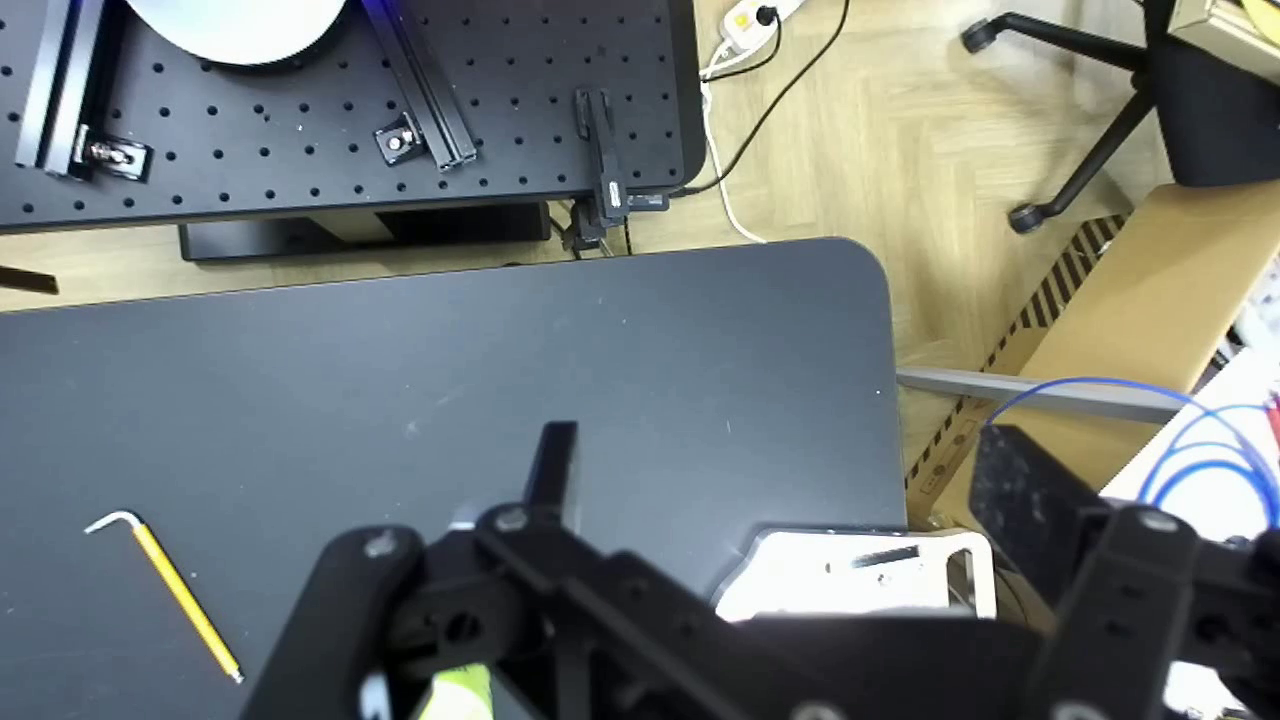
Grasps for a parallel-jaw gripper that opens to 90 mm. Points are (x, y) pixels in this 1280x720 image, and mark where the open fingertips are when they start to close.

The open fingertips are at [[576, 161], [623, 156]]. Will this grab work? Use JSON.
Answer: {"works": true}

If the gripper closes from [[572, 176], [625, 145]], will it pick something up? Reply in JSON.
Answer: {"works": true}

